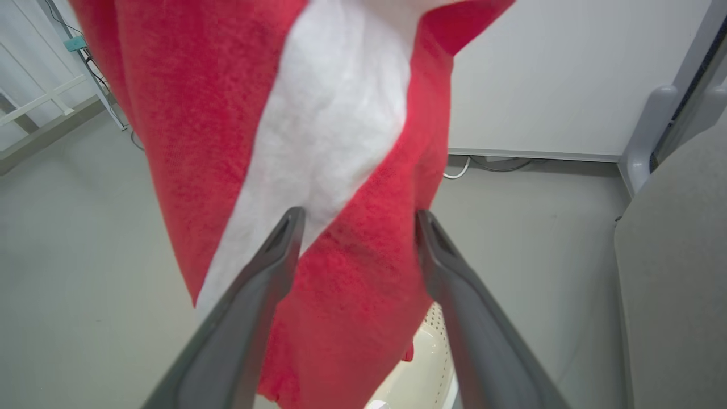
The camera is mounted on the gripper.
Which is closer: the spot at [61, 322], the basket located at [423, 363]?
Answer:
basket located at [423, 363]
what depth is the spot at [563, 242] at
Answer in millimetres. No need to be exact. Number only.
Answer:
561
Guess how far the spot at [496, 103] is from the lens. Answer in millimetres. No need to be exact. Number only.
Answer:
600
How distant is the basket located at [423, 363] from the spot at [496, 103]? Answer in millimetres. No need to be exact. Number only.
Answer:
542
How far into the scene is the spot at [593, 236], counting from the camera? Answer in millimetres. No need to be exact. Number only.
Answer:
554
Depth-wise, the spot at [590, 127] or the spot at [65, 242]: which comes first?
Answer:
spot at [590, 127]
